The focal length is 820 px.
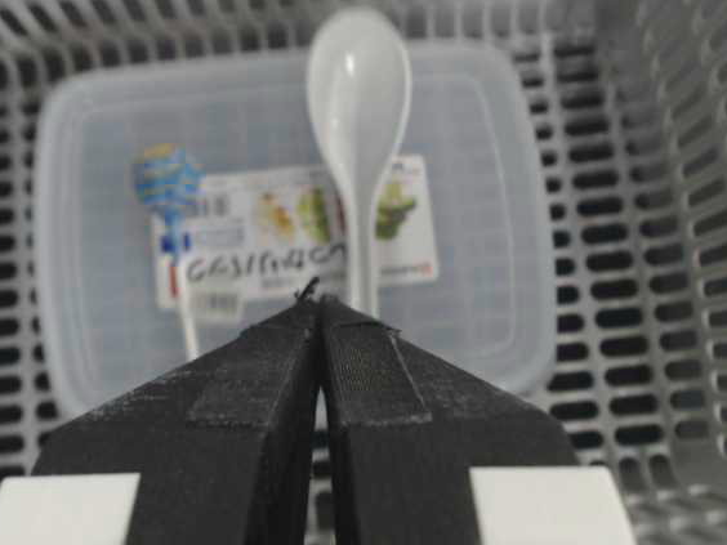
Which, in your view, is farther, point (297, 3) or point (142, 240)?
point (297, 3)

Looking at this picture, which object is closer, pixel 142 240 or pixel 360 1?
pixel 142 240

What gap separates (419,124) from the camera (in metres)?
0.351

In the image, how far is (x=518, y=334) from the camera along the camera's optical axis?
333 millimetres

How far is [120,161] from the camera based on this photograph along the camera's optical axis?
1.121ft

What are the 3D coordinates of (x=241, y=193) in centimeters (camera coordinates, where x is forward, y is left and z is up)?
(34.1, 5.1, 3.3)

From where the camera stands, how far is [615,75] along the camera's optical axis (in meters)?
0.443

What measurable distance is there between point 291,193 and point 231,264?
3.9cm

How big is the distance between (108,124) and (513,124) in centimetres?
17.2

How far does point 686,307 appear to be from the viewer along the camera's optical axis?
411 millimetres

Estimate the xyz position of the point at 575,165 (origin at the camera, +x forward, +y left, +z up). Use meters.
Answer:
(0.432, -0.111, 0.056)

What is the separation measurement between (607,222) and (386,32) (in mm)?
165

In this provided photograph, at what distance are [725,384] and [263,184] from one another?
0.765ft

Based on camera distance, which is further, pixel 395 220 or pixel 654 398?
pixel 654 398

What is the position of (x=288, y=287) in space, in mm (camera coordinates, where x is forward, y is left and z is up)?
(333, 31, -6)

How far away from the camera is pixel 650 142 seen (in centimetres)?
43.1

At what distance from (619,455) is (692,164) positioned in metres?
0.146

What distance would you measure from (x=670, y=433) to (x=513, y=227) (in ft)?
0.480

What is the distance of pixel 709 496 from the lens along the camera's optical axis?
14.88 inches

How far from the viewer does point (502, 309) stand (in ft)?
1.100

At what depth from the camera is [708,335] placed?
0.393 m
